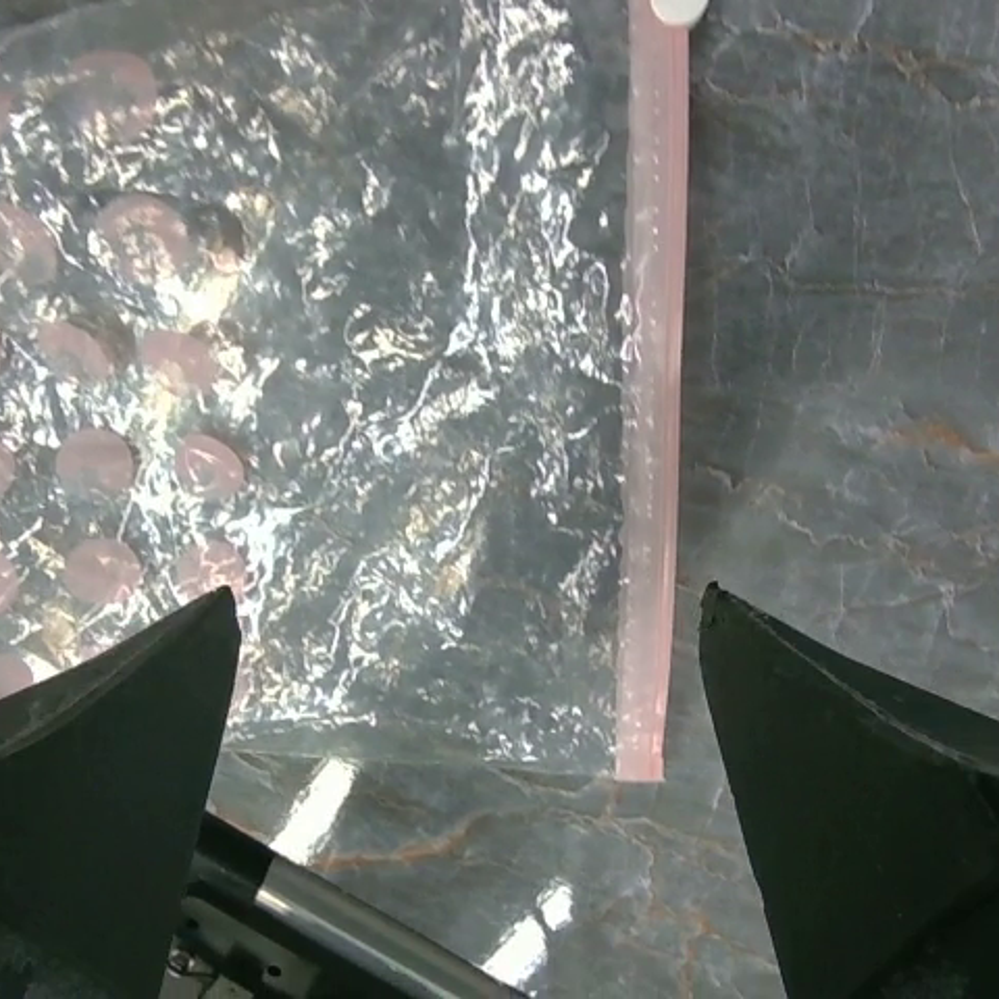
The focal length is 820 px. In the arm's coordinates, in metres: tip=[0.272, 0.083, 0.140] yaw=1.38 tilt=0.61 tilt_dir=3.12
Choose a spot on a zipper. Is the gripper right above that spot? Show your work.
Zipper: pixel (650, 396)
Spot straight below the gripper: (514, 462)
Gap right in the image ≈ 0.043 m
Gap up in the image ≈ 0.024 m
Image right, in the arm's axes = (cos(yaw), sin(yaw)) = (cos(1.38), sin(1.38)) = (0.190, 0.982)
Image up, in the arm's axes = (-sin(yaw), cos(yaw)) = (-0.982, 0.190)
Move = gap right × image right + gap up × image up = 0.043 × (0.190, 0.982) + 0.024 × (-0.982, 0.190) = (-0.015, 0.047) m
New position = tip + move = (0.272, 0.083) + (-0.015, 0.047) = (0.257, 0.130) m
Length of the move = √((-0.015)² + 0.047²) = 0.049 m
Lined up (within 0.02 m)? 0.049 ≥ 0.02, so no
